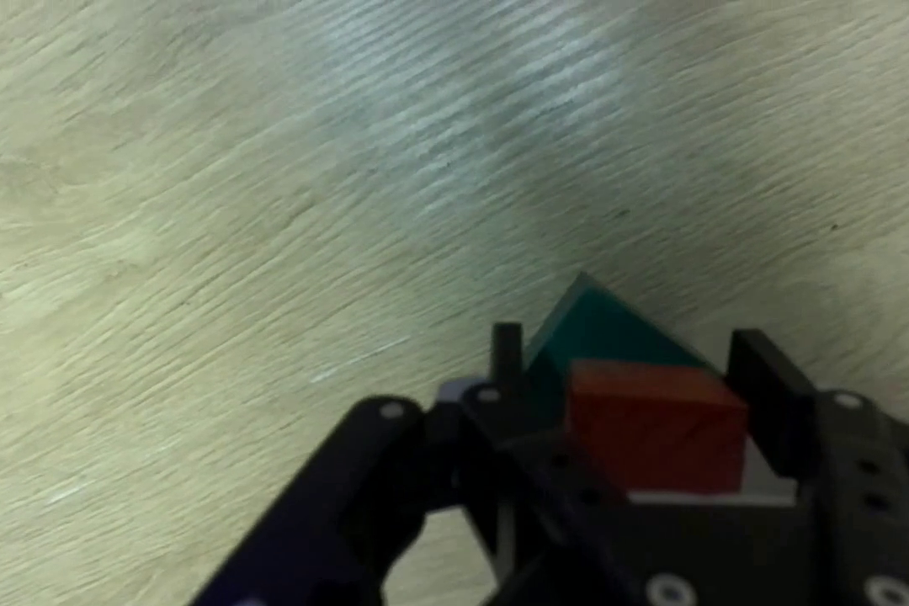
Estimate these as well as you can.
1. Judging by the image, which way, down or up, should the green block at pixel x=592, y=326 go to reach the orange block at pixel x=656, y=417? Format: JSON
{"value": "down"}
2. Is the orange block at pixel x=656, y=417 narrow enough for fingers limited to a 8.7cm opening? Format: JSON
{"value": true}
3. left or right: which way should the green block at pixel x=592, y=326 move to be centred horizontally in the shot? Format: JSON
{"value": "left"}
